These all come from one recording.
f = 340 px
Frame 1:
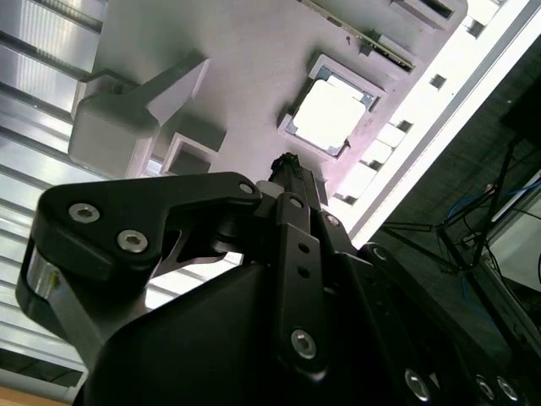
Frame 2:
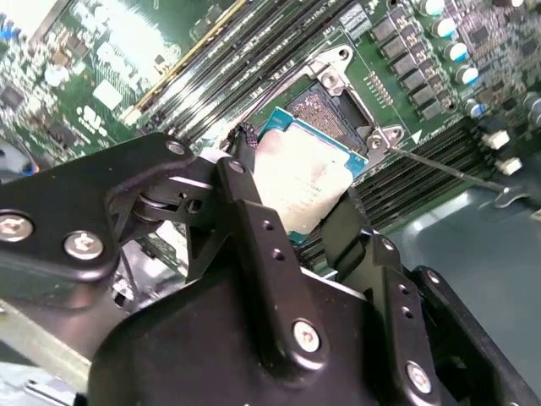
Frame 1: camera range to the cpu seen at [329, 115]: 246 mm
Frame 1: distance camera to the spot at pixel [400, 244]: 1346 mm
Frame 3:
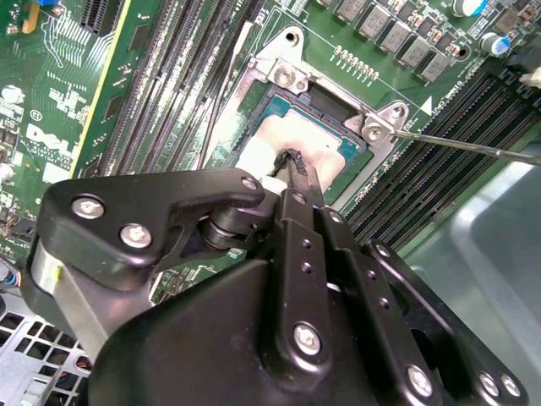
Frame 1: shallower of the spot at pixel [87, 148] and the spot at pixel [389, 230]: The spot at pixel [87, 148]
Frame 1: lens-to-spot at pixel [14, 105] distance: 274 mm
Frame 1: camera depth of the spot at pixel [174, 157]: 249 mm
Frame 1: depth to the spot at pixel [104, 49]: 243 mm
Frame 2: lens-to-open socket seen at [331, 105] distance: 187 mm
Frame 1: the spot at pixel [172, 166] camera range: 256 mm
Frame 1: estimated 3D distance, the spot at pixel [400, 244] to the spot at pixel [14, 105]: 1328 mm
